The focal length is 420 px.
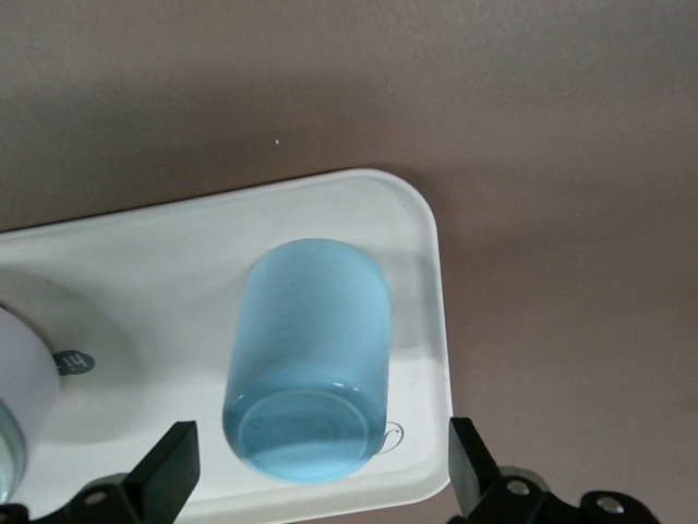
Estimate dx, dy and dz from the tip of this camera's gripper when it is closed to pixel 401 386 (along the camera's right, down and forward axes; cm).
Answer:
(3.9, 0.9, 8.5)

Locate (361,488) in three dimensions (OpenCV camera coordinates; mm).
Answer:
(6, 151, 287)

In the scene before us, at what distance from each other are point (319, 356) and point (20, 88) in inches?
6.51

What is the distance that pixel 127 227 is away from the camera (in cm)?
19.9

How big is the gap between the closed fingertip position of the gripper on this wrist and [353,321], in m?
0.042

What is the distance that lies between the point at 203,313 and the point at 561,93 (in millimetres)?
200

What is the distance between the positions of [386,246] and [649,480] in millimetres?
269

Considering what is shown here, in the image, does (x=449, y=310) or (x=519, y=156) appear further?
(x=449, y=310)

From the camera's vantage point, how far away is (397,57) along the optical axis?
6.82 inches

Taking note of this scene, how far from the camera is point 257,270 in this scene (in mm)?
203

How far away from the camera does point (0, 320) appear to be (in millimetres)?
200

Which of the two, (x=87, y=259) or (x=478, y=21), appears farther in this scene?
(x=87, y=259)

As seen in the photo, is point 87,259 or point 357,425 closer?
point 357,425

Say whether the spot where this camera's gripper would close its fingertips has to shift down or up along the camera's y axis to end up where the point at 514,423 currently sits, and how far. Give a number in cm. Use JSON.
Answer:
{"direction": "down", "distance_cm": 3.7}

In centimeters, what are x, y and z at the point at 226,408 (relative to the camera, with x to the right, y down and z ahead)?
(-4.2, 4.7, 14.0)

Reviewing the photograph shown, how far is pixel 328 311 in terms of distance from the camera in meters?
0.164

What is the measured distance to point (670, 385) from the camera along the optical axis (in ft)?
0.851

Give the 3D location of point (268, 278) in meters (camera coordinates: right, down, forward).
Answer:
(-0.037, 0.005, 0.188)

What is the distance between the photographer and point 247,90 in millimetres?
176

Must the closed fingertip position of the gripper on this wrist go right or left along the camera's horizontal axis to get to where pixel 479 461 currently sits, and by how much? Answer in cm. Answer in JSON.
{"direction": "right", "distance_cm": 4.6}

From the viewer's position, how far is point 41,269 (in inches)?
8.10

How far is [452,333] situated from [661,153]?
13.2cm

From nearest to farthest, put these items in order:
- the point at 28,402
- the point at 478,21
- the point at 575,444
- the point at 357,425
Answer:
1. the point at 357,425
2. the point at 478,21
3. the point at 28,402
4. the point at 575,444

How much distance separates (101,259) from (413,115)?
6.43 inches

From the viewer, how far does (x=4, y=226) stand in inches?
7.79

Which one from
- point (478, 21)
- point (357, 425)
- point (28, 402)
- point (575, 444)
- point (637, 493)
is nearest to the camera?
point (357, 425)

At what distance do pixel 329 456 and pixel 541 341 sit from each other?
5.98 inches
